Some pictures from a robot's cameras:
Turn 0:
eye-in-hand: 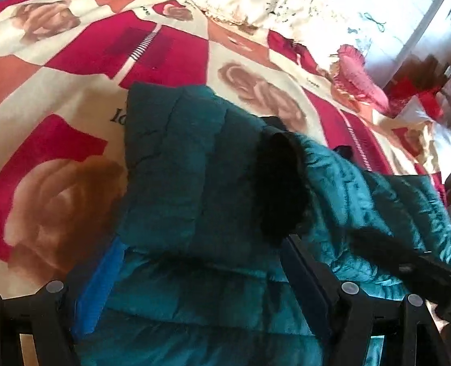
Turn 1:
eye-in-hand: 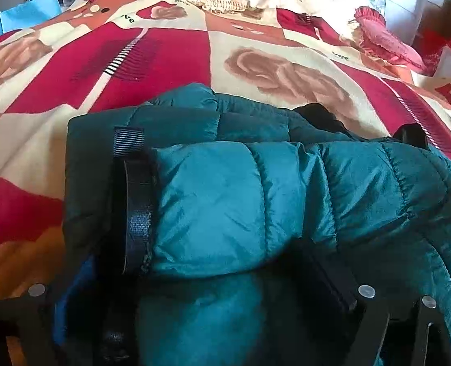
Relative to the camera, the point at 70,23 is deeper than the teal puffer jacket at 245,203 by 30.6 cm.
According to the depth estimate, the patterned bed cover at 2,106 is 21.5 cm from the camera.
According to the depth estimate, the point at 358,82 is 38.5 cm from the camera.
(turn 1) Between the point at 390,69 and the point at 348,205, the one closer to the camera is the point at 348,205.
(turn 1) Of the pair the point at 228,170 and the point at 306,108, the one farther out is the point at 306,108.
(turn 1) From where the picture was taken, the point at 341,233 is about 10.5 cm away.
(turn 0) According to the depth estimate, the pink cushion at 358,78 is 92.2 cm from the camera.
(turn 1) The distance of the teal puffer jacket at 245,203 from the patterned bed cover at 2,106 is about 33.5 cm.
